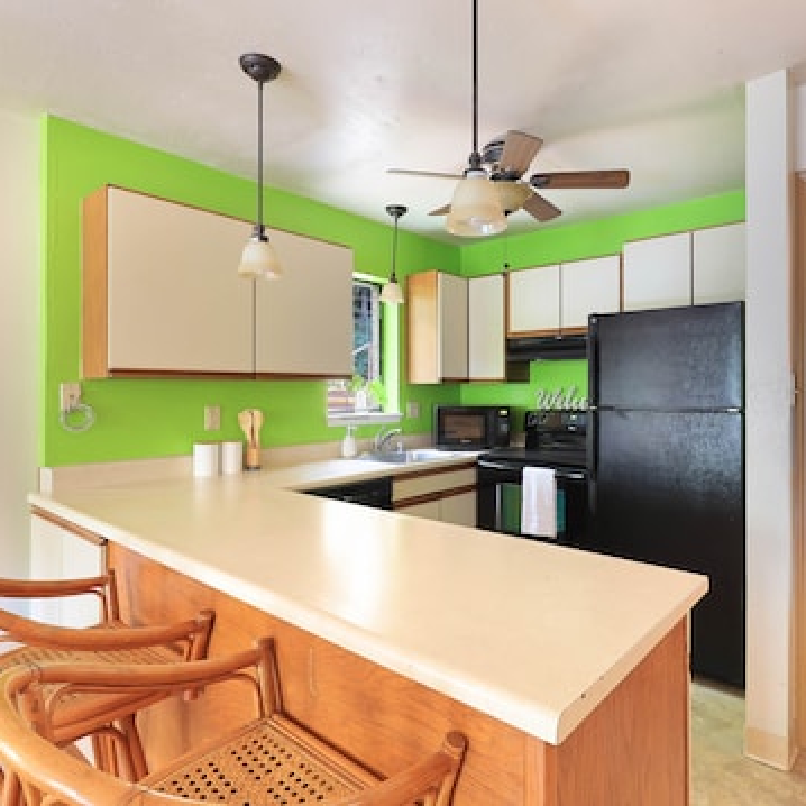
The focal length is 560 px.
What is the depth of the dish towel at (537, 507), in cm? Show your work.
Edge pixels: (541, 466), (539, 537)
Physical size: about 38.4 cm
Size in pixels = sqrt((541 - 539)^2 + (537 - 466)^2) = 71 px
Distance from the camera = focal length * physical size / size in pixels = 560 * 38.4 / 71 = 302.9 cm
